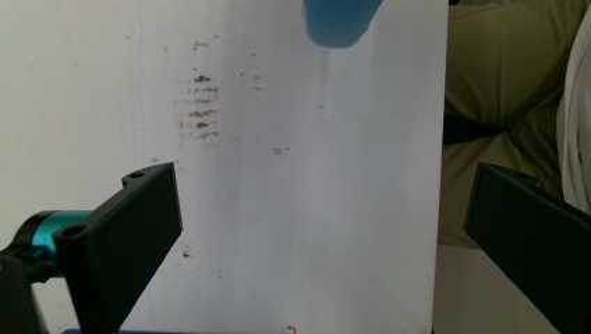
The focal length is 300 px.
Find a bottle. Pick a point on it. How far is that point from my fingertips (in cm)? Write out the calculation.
Where the fingertips would meet: pixel (321, 187), depth ≈ 11.4 cm
Bottle: pixel (338, 21), depth ≈ 29.3 cm
Forward = object depth - fingertip depth = 29.3 - 11.4 = 17.9 cm
Right of the fingertips ≈ 3.1 cm
Down from the fingertips ≈ -14.9 cm
Total distance = √(forward² + right² + down²) = √(17.9² + 3.1² + (-14.9)²) = 23.5 cm
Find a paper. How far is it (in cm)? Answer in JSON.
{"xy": [300, 173], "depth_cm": 30.5}
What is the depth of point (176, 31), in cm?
29.7
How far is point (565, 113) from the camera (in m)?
0.362
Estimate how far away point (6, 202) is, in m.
0.315
